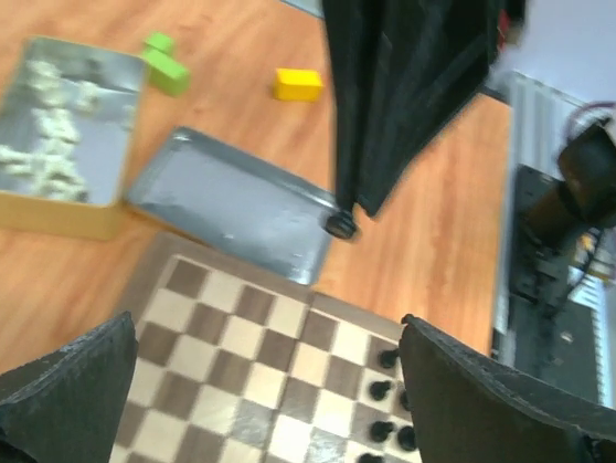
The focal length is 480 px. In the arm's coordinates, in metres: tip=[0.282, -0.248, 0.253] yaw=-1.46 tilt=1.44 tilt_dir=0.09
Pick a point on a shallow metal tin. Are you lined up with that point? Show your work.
Shallow metal tin: at (220, 193)
Going straight down, the gripper lands at: (206, 453)
Error right in the picture ≈ -0.005 m (measured in the arm's xy plane; from this camera angle, the point appears right of the landing spot)
Error up in the picture ≈ 0.247 m
Picture right, in the arm's axes = (cos(yaw), sin(yaw)) = (cos(-1.46), sin(-1.46)) = (0.111, -0.994)
Picture up, in the arm's axes = (-sin(yaw), cos(yaw)) = (0.994, 0.111)
Move = error right × picture right + error up × picture up = -0.005 × (0.111, -0.994) + 0.247 × (0.994, 0.111) = (0.245, 0.032) m
New position = tip + move = (0.282, -0.248) + (0.245, 0.032) = (0.527, -0.216) m
Length of the move = √(0.245² + 0.032²) = 0.247 m
Lined up (within 0.02 m)? 0.247 ≥ 0.02, so no
